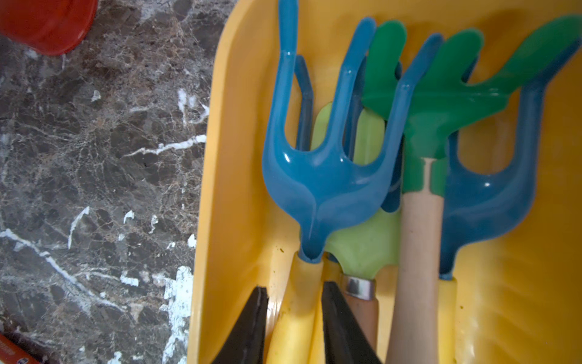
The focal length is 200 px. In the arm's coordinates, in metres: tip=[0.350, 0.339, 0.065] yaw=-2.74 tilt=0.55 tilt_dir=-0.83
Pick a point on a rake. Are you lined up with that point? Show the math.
Rake: pixel (322, 182)
Going straight down, the gripper lands at: (293, 288)
Error right in the picture ≈ 0.014 m
Error up in the picture ≈ 0.051 m
Picture right, in the arm's axes = (cos(yaw), sin(yaw)) = (cos(-2.74), sin(-2.74)) = (-0.920, -0.391)
Picture up, in the arm's axes = (-sin(yaw), cos(yaw)) = (0.391, -0.920)
Move = error right × picture right + error up × picture up = 0.014 × (-0.920, -0.391) + 0.051 × (0.391, -0.920) = (0.007, -0.052) m
Target = tip + move = (0.350, 0.339) + (0.007, -0.052) = (0.357, 0.287) m
Length of the move = √(0.007² + (-0.052)²) = 0.052 m
Lined up (within 0.02 m)? 0.052 ≥ 0.02, so no
